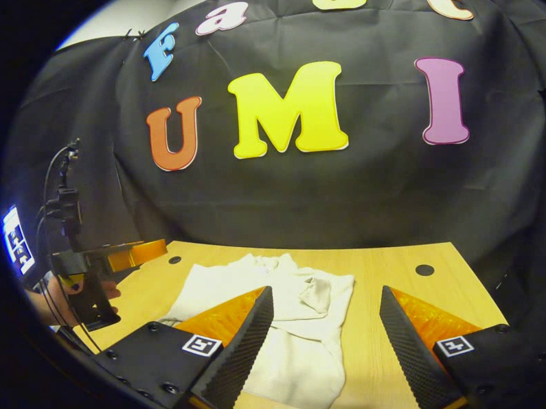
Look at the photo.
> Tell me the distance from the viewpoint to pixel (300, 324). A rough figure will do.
385 millimetres.
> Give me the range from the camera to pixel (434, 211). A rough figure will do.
547 millimetres.
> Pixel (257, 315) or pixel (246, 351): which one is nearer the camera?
Pixel (246, 351).
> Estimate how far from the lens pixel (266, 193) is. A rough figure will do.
716 millimetres.
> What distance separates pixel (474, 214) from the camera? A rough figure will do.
493 millimetres.
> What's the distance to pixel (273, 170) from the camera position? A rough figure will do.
680 millimetres.
